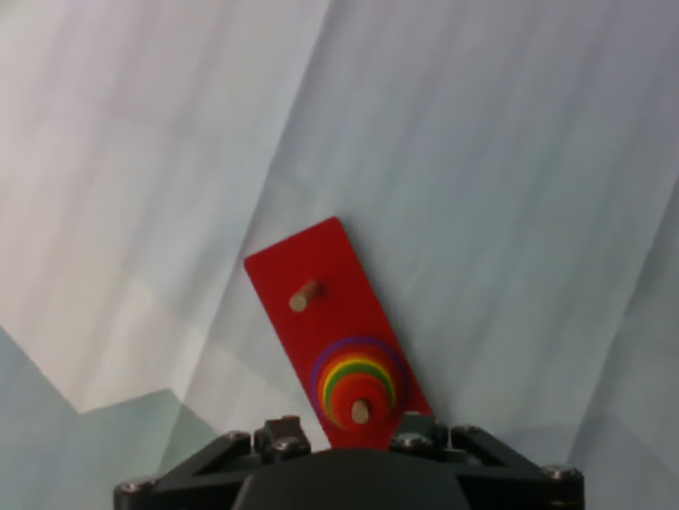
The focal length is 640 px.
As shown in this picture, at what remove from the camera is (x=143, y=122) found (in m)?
0.362

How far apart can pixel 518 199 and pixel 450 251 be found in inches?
1.91

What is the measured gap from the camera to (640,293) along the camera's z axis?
361 millimetres

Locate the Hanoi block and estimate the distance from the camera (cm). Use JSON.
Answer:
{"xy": [348, 393], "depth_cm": 30.8}

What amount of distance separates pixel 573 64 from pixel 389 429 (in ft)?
0.752

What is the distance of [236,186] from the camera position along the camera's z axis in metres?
0.363

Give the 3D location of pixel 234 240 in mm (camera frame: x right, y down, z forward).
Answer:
(-60, -8, 364)

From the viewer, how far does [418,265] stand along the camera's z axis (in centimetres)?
36.3

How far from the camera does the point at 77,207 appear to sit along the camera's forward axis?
36.5 centimetres

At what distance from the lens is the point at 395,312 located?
0.364 meters

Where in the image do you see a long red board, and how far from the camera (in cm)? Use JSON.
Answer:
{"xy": [327, 257], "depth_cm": 35.3}

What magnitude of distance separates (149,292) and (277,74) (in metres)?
0.143

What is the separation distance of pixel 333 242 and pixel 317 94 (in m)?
0.084

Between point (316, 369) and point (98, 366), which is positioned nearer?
point (316, 369)

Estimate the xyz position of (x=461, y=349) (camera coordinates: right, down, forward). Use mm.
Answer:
(70, 54, 364)

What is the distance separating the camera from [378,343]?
349mm

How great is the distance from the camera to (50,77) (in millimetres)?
362
